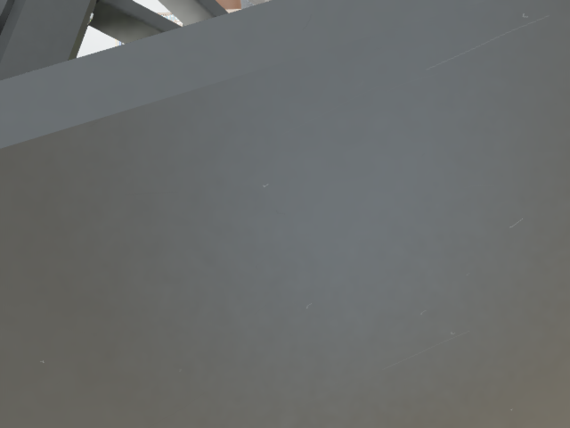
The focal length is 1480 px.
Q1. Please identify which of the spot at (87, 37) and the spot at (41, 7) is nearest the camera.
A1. the spot at (41, 7)

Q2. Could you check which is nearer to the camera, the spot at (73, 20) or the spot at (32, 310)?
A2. the spot at (32, 310)

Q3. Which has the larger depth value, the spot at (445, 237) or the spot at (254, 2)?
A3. the spot at (254, 2)

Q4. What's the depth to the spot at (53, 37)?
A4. 52.2 cm

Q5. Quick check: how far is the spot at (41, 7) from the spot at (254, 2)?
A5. 54.0 cm

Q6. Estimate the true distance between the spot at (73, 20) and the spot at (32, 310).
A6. 13.7 cm

